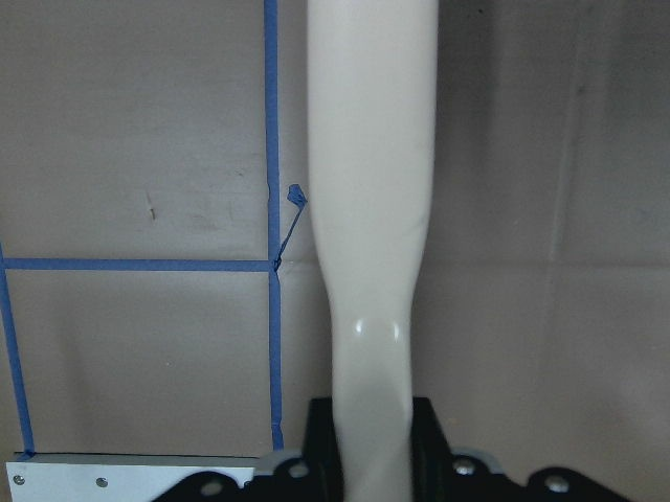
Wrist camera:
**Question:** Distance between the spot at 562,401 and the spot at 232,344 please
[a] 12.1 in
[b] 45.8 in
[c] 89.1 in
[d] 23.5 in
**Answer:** a

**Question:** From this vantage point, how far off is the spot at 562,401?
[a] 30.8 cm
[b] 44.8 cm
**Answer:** b

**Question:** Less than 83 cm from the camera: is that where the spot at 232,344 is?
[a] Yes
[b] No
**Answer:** a

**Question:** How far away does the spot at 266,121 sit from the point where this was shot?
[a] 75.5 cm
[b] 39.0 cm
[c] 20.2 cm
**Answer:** b

